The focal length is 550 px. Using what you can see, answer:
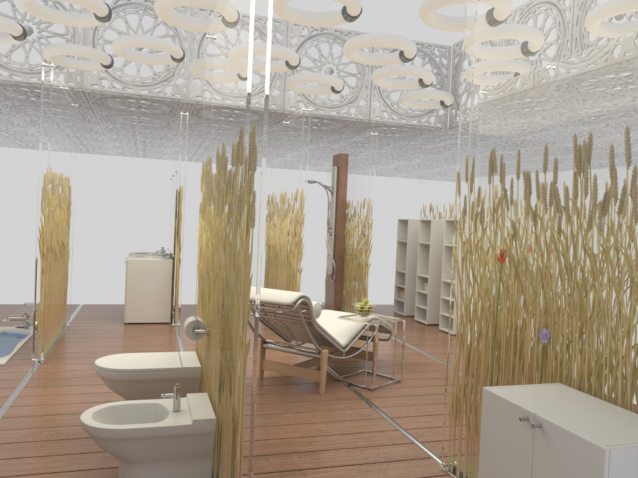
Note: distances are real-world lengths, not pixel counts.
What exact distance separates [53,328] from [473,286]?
4233 millimetres

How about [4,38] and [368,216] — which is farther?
[368,216]

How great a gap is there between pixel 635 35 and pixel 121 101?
6489 millimetres

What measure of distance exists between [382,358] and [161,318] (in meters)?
2.91

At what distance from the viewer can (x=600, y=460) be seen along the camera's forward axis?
1552 millimetres

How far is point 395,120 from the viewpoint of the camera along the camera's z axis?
7842mm

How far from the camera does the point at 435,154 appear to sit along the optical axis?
828cm

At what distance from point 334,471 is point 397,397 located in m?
1.45

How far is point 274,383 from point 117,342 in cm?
212

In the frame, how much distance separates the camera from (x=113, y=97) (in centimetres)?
688

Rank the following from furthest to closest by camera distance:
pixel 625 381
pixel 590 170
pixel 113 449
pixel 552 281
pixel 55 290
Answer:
pixel 55 290
pixel 113 449
pixel 552 281
pixel 590 170
pixel 625 381

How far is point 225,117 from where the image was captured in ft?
8.90

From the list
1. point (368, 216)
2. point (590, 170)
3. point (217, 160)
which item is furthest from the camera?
point (368, 216)

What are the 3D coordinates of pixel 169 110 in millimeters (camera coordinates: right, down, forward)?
(-2037, -1756, 7543)

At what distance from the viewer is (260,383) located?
451cm

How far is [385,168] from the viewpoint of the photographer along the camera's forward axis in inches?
538

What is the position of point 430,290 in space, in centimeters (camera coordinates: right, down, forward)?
(154, 72, 764)

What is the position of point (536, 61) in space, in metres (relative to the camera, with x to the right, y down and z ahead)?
(0.95, -0.78, 2.42)

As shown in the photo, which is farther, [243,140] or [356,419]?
[356,419]

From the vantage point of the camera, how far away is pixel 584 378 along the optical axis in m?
2.10

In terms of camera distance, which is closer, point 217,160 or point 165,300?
point 217,160

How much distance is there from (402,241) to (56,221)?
511 centimetres

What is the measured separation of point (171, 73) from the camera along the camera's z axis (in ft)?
22.7
